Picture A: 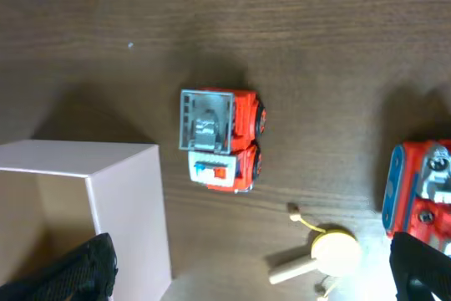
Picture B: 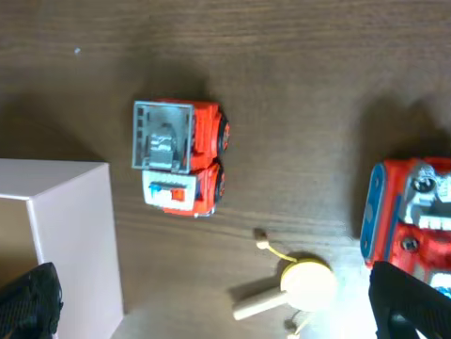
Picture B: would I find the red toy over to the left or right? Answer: right
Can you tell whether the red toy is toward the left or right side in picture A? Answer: right
